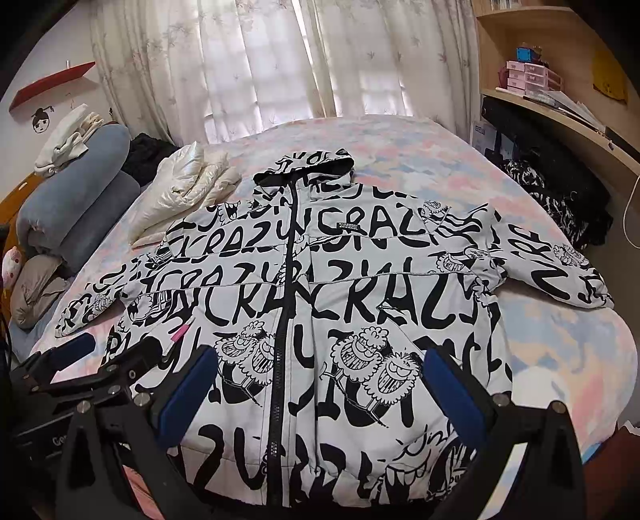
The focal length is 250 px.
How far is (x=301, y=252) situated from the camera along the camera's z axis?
0.424 m

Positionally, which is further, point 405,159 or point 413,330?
point 405,159

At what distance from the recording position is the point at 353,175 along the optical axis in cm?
61.6

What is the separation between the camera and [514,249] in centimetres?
34.7

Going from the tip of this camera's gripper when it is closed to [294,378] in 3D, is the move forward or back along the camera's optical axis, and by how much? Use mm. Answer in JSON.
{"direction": "forward", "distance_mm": 111}

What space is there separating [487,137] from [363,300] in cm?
128.4

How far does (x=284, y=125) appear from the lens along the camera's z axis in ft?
3.972

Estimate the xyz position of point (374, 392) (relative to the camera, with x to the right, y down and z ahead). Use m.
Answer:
(0.055, 0.121, 0.230)

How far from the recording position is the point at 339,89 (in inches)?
43.37

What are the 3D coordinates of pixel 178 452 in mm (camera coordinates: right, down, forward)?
(-156, 194, 182)

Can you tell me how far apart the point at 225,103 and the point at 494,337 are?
164.8 cm

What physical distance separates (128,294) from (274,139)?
95.0cm

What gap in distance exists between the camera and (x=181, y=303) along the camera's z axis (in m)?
0.375

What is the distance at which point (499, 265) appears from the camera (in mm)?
279

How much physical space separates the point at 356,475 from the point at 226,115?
1.692 metres

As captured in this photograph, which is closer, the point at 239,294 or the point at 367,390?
the point at 367,390

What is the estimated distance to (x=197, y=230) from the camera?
0.535m

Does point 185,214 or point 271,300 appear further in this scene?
point 185,214

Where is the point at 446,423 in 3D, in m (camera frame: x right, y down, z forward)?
(0.115, 0.136, 0.174)

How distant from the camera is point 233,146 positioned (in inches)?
43.44

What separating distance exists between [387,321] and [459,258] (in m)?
0.157

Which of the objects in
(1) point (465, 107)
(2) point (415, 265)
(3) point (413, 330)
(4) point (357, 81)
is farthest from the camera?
(4) point (357, 81)

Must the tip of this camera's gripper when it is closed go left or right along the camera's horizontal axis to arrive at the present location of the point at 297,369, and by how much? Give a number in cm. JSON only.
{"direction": "left", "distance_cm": 2.6}

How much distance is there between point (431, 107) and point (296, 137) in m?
0.772

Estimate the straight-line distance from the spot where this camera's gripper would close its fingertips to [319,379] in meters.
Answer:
0.128

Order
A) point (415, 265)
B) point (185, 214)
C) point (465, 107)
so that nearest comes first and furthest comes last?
point (415, 265), point (185, 214), point (465, 107)

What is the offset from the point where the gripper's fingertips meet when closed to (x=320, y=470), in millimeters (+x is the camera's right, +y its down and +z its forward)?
(-2, 133, 35)
